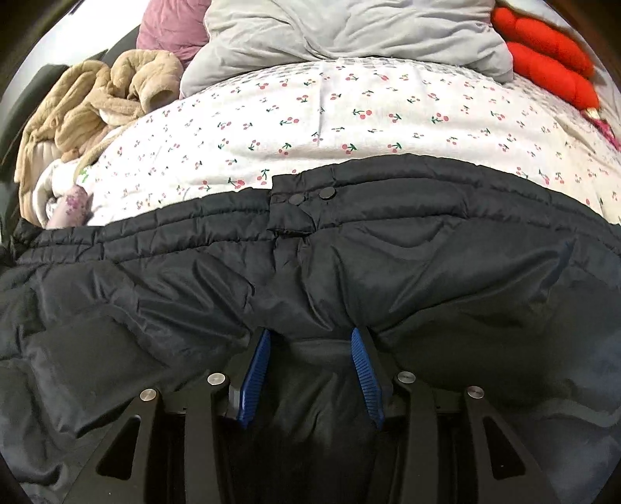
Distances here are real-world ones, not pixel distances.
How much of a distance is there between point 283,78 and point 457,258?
0.921ft

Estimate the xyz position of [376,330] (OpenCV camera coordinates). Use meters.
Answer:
(0.031, 0.028, 0.113)

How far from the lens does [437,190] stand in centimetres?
12.3

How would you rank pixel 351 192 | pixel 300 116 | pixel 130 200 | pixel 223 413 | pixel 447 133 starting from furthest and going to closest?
pixel 130 200, pixel 300 116, pixel 447 133, pixel 351 192, pixel 223 413

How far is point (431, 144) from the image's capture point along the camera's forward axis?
0.557ft

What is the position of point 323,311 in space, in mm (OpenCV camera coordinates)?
(5, 19, 114)

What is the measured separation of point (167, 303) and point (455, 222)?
171mm

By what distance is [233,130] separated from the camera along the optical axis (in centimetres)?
21.3

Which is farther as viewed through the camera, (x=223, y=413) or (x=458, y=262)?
(x=458, y=262)

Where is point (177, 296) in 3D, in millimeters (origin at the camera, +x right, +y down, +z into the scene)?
(-77, 14, 123)

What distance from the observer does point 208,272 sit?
0.13 metres

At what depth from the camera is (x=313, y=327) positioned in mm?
114

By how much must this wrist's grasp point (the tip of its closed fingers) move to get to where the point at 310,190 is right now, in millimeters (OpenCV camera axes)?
(-2, -90, 23)

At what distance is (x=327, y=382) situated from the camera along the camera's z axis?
0.10 meters

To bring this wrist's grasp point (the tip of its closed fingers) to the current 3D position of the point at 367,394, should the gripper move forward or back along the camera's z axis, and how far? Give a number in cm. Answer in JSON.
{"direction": "back", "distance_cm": 5.1}

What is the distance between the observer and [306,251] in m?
0.13

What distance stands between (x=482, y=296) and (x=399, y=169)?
92 mm

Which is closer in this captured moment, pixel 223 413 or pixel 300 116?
pixel 223 413

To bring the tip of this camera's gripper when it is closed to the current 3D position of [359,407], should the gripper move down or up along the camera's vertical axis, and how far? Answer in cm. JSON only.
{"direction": "down", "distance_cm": 2.2}

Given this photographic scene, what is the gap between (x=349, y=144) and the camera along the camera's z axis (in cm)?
18.4

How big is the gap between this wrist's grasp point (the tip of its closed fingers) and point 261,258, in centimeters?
5.4

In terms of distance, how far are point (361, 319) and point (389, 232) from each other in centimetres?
4.8

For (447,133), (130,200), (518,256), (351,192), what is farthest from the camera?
(130,200)

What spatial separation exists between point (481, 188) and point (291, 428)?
0.17m

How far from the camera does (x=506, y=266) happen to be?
95 millimetres

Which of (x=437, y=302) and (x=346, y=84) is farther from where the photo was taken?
(x=346, y=84)

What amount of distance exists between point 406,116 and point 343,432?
0.25 meters
